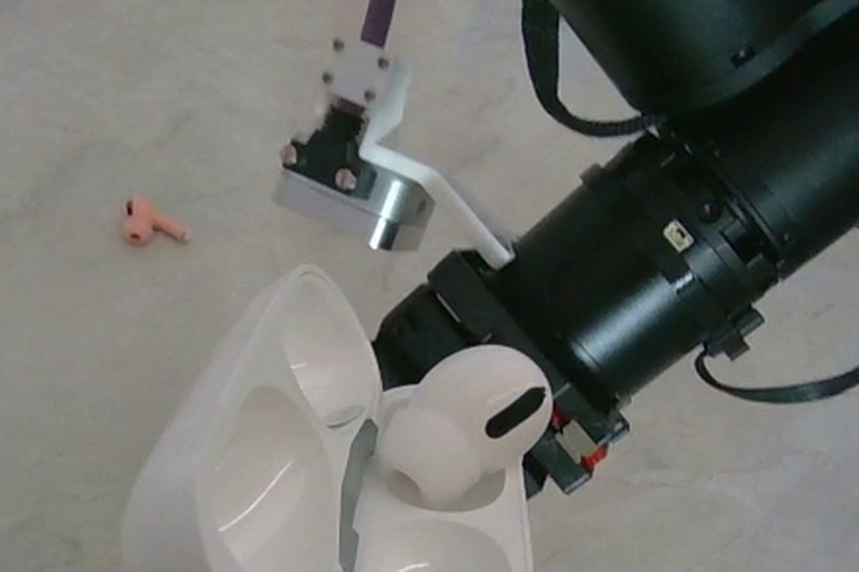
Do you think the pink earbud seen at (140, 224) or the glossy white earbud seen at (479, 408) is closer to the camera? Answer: glossy white earbud
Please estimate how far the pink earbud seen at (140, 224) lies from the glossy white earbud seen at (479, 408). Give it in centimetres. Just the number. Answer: 31.5
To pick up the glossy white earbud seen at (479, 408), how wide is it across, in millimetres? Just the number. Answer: 20
